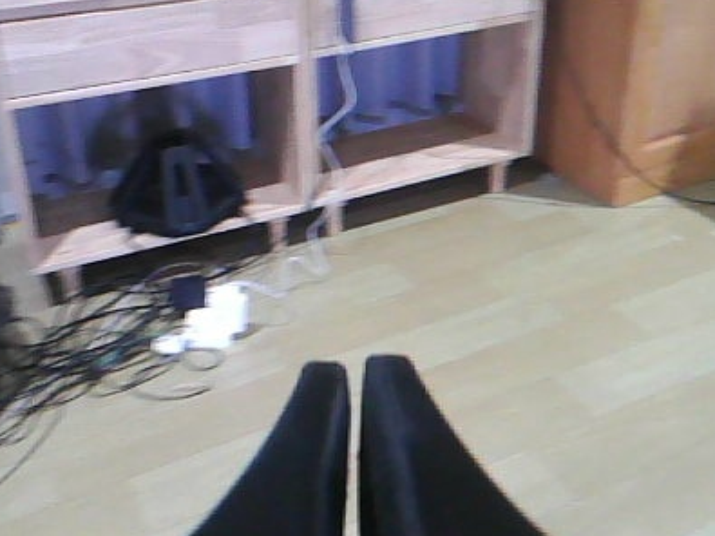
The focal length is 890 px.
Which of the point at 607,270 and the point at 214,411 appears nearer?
the point at 214,411

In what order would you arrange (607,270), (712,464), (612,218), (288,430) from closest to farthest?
(288,430) < (712,464) < (607,270) < (612,218)

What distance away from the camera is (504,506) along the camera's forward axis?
84 millimetres

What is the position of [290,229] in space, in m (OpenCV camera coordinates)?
(-0.152, -0.088, 2.027)

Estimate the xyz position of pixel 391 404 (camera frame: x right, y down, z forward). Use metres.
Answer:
(0.004, 0.015, 0.102)

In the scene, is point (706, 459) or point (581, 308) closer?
point (706, 459)

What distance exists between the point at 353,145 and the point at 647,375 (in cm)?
91.3

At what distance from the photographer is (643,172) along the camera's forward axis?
2115mm

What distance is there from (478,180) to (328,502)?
7.272ft

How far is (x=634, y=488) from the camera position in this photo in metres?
1.37

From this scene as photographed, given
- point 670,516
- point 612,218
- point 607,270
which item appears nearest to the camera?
point 670,516

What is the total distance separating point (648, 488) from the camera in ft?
4.49

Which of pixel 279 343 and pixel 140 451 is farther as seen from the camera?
pixel 279 343

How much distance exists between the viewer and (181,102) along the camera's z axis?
206.2cm

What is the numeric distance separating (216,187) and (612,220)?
917 millimetres

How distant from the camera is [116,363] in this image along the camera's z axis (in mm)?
1649

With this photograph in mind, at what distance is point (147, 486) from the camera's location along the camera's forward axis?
4.574 feet

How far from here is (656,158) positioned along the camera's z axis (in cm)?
211.6

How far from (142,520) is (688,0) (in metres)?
1.52

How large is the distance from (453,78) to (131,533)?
1.49 metres

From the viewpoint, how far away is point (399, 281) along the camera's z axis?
6.121 feet

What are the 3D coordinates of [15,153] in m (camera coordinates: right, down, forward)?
(-0.618, -0.208, 1.611)
